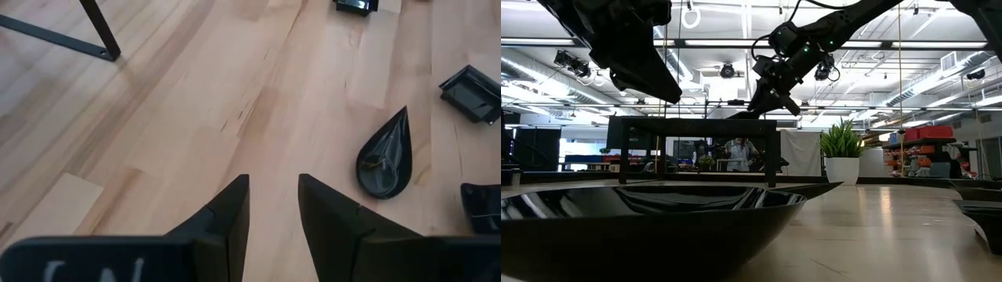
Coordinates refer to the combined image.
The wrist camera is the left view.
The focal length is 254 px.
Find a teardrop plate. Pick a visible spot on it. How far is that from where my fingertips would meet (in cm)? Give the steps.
Where the fingertips would meet: pixel (276, 187), depth ≈ 11.0 cm
Teardrop plate: pixel (385, 157), depth ≈ 23.3 cm
Forward = object depth - fingertip depth = 23.3 - 11.0 = 12.3 cm
Right of the fingertips ≈ 11.3 cm
Down from the fingertips ≈ -0.6 cm
Straight-line distance = √(forward² + right² + down²) = √(12.3² + 11.3² + (-0.6)²) = 16.7 cm
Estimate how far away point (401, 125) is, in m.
0.240
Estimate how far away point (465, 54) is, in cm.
32.9
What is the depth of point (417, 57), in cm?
32.2
